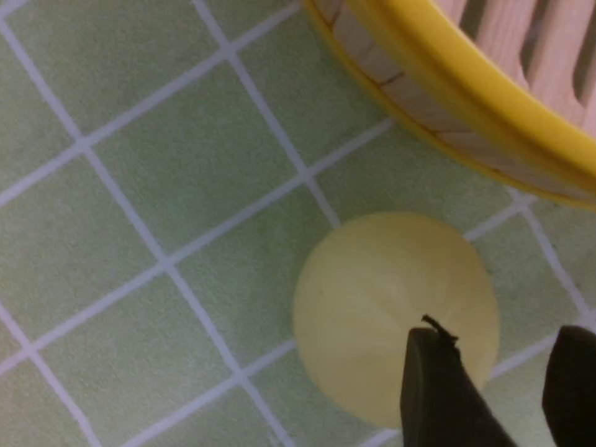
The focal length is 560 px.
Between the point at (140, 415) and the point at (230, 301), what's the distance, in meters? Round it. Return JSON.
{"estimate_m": 0.05}
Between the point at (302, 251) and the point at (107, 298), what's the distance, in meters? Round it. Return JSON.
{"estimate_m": 0.06}
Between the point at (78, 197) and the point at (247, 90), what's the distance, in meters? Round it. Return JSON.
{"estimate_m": 0.06}
